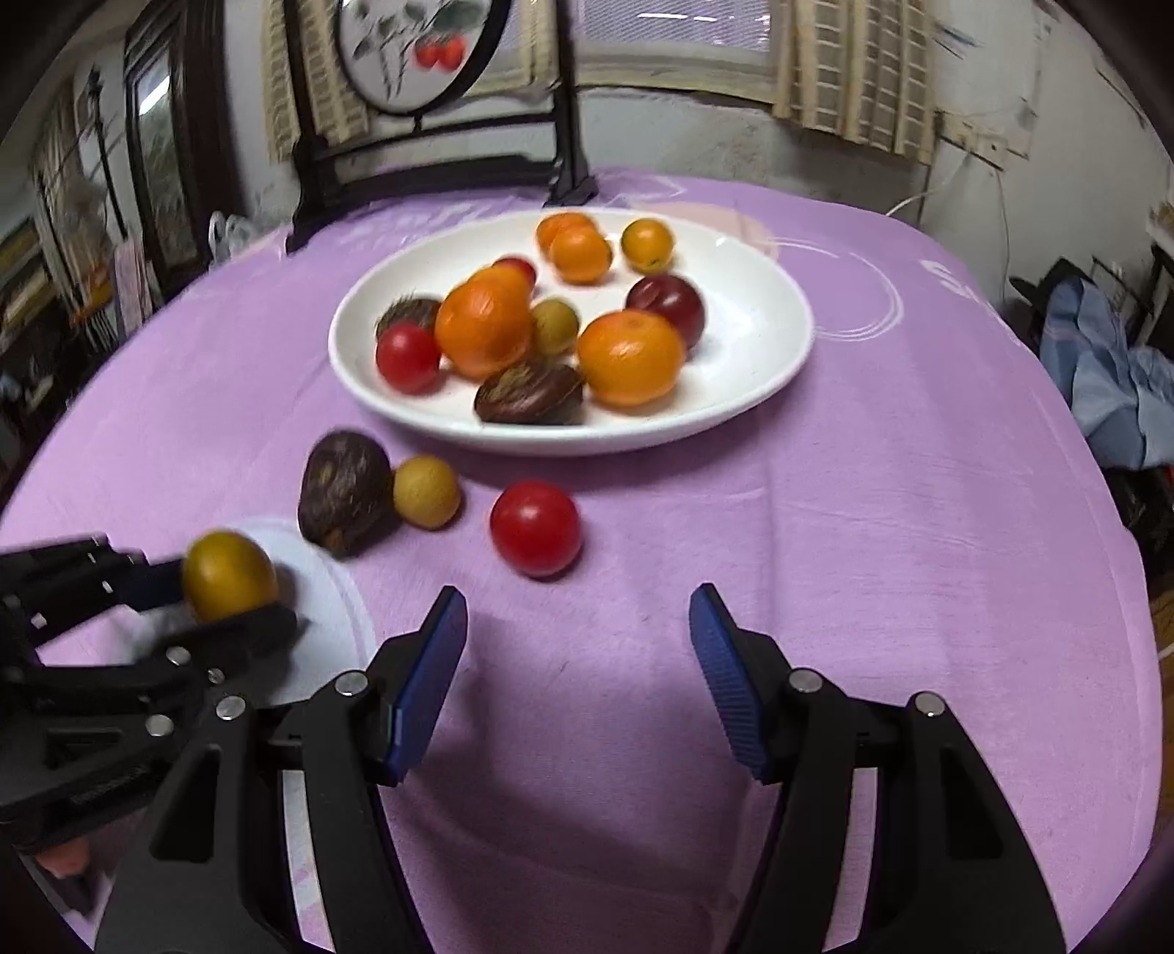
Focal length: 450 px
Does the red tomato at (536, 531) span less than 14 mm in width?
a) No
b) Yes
a
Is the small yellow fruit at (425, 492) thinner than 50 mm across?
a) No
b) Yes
b
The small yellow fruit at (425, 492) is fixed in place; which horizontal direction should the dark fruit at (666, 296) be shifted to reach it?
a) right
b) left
b
